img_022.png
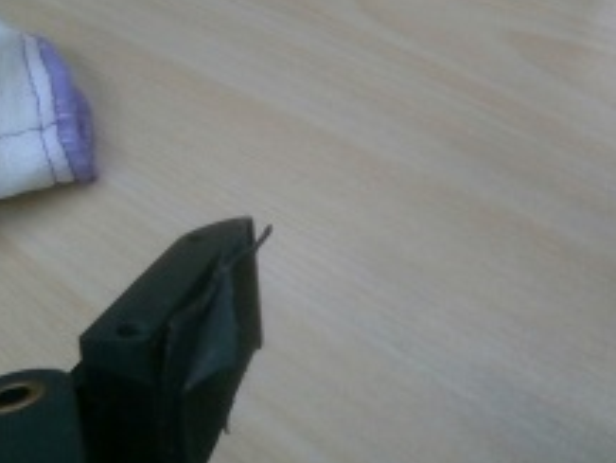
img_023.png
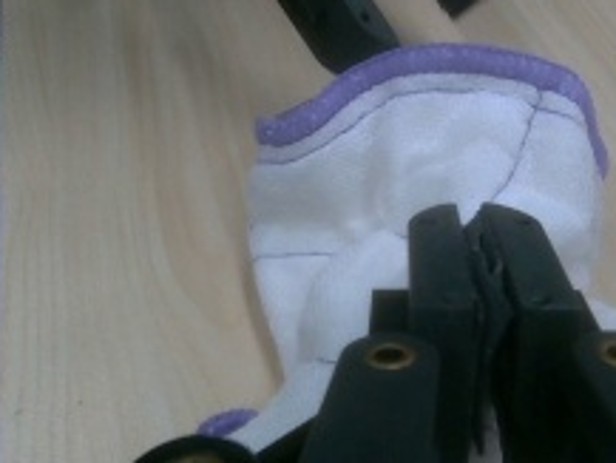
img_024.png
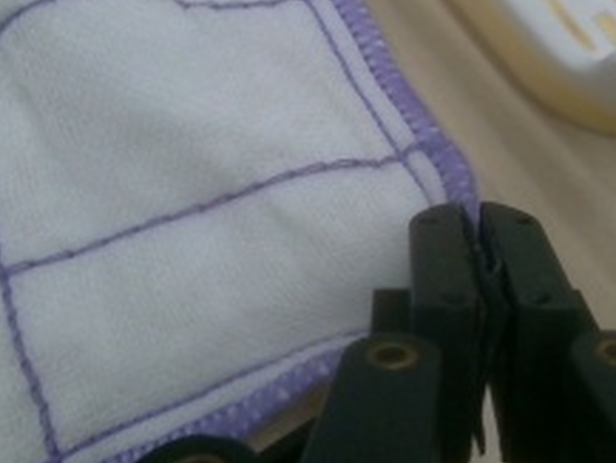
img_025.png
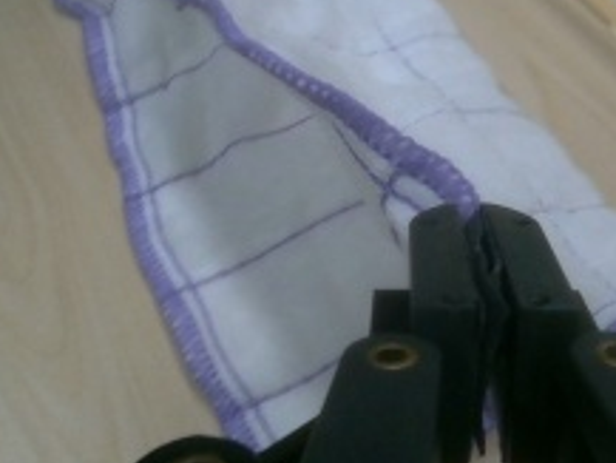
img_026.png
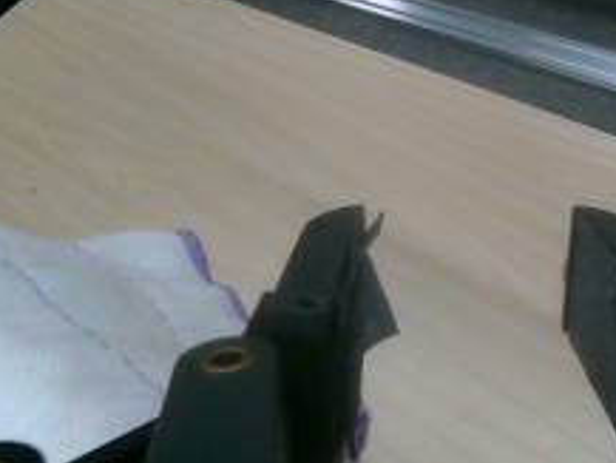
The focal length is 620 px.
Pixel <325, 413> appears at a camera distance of 7.2 centimetres.
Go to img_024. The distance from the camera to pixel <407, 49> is 13.9 centimetres.
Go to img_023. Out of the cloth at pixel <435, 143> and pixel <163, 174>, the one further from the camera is pixel <163, 174>.
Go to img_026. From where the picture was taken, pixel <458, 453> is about 28.7 centimetres away.
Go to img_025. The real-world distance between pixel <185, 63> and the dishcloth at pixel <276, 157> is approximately 5.8 centimetres.
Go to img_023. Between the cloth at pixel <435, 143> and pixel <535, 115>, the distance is 2.2 centimetres.
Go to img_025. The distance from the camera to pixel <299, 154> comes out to 21.1 centimetres.
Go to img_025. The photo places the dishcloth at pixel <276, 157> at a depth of 21.4 centimetres.
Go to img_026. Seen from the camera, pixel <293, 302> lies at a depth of 7.4 centimetres.
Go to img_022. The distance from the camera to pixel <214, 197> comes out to 19.1 centimetres.
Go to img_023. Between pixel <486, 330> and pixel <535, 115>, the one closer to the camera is pixel <486, 330>.
